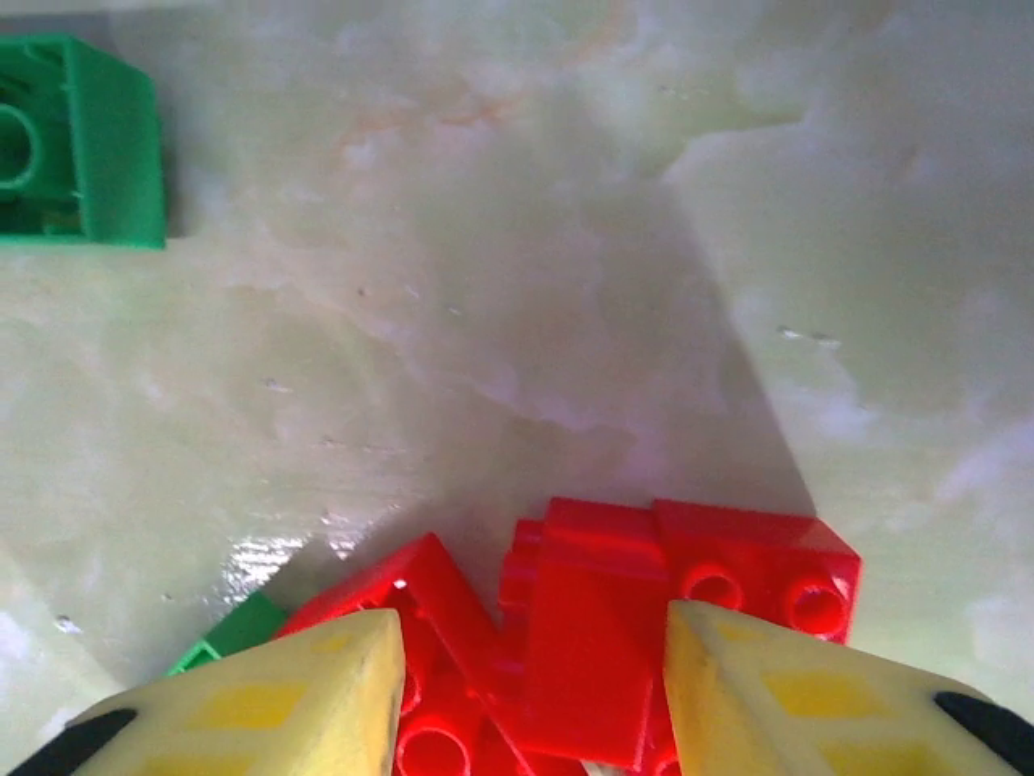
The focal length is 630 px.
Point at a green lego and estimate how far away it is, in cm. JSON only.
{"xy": [81, 130], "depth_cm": 9.7}
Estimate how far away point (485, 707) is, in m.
0.107
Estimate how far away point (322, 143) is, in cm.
11.7
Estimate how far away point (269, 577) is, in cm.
13.1
